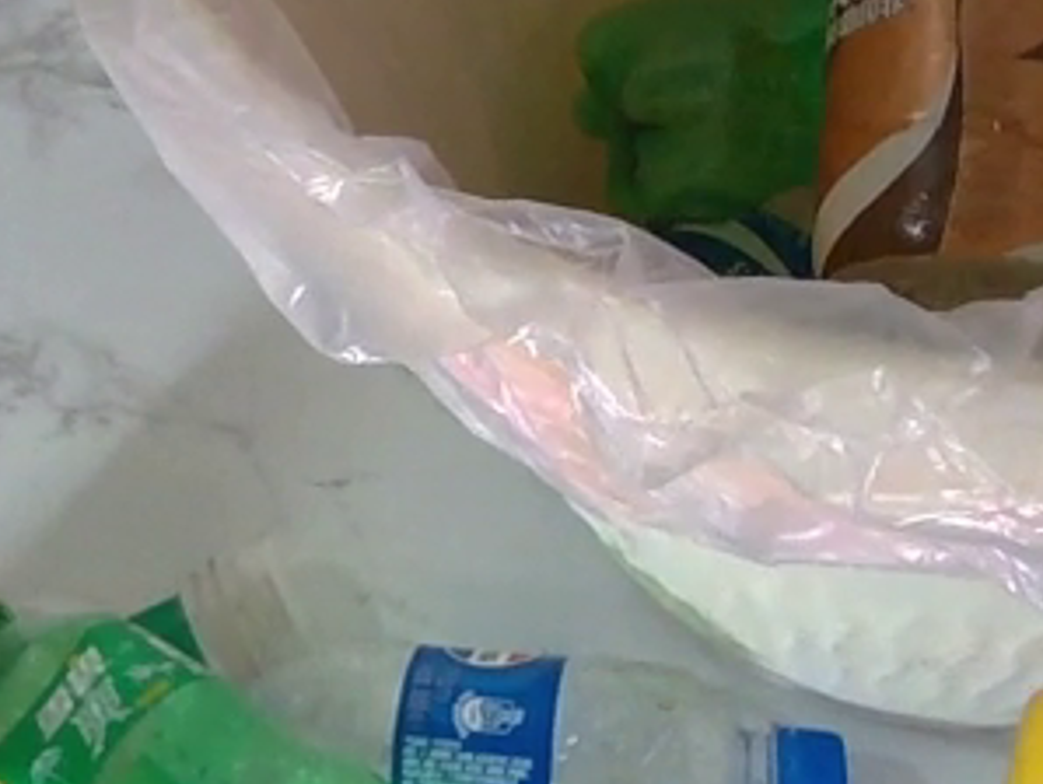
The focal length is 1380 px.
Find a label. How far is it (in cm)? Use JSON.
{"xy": [474, 736], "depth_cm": 34.8}
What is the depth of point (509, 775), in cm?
34.3
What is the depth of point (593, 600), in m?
0.414
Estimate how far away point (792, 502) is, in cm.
12.5
